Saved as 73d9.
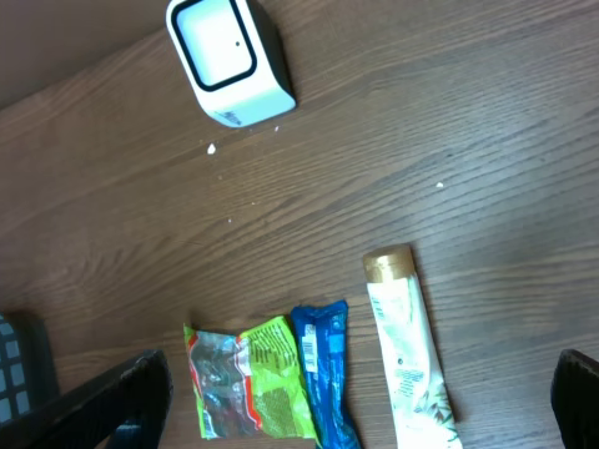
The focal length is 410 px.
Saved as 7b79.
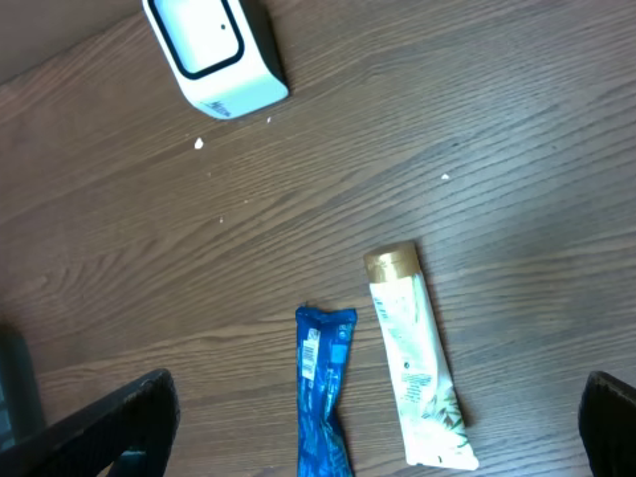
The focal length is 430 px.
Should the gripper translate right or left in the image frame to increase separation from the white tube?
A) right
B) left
B

